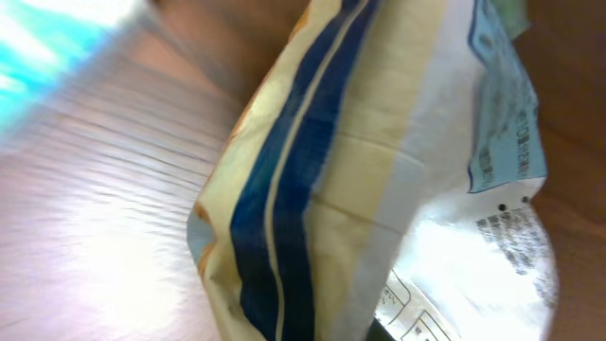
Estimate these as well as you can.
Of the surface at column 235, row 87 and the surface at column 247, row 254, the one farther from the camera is the surface at column 235, row 87.
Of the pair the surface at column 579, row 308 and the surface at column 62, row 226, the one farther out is the surface at column 579, row 308.
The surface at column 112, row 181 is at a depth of 0.120 m.
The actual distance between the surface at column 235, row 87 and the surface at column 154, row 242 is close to 0.074 m.
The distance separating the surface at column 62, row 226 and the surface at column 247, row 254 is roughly 0.093 m.
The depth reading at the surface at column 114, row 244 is 0.128 m.
